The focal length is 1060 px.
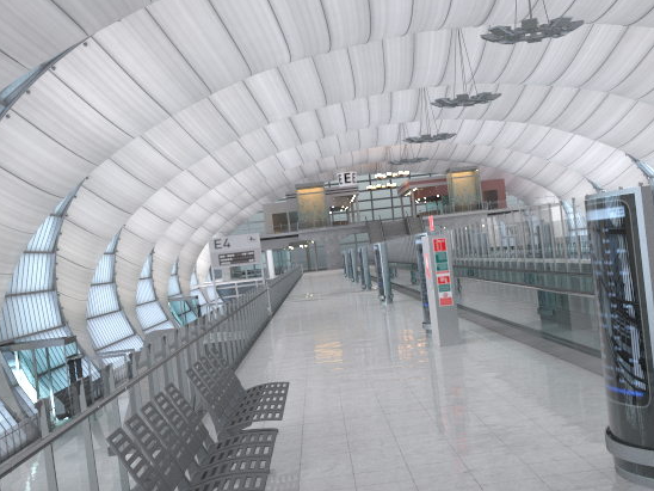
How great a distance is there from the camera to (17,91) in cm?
4248

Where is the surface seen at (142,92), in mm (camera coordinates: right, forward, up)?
(-7788, 45766, 6486)

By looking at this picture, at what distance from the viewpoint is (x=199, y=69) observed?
152ft

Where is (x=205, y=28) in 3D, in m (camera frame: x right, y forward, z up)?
(-4.92, 43.90, 8.89)

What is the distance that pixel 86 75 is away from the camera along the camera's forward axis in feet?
143

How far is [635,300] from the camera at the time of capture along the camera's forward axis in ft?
21.1

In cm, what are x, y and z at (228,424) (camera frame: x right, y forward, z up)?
(-78, 850, -143)

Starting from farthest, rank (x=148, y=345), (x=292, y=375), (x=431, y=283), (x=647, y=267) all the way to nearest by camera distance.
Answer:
(x=431, y=283) → (x=292, y=375) → (x=148, y=345) → (x=647, y=267)

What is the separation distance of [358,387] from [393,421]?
9.46 feet

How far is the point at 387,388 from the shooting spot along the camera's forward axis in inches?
501

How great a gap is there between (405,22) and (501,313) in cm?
3196

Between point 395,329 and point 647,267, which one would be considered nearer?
point 647,267

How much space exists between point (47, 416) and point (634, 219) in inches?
142

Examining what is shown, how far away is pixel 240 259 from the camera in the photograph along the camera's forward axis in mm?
32704

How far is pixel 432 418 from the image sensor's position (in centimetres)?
1014

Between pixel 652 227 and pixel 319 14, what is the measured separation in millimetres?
40288

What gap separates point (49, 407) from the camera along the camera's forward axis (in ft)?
20.2

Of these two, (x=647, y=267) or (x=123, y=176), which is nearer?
(x=647, y=267)

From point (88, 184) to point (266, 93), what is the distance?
38.0 feet

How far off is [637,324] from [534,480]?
138cm

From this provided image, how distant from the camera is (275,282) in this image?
38870mm

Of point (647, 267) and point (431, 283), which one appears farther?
point (431, 283)

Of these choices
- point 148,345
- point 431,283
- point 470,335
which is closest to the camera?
point 148,345
